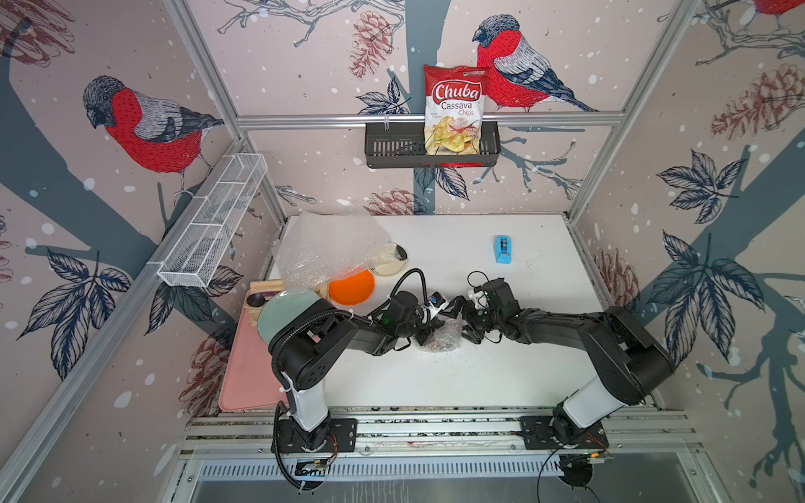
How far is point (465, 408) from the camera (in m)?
0.808
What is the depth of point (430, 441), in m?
0.741
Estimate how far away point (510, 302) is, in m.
0.745
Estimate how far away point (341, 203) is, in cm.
122.8
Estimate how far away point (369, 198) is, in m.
1.216
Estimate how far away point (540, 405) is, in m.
0.797
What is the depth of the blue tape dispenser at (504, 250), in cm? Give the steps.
Opposite edges: (504, 234), (504, 265)
Real span ≈ 11.2 cm
Apparent span = 265 - 234 = 31 px
Focal length ≈ 300 px
Depth = focal length · real span / apparent span = 300 · 11.2 / 31 = 108.4 cm
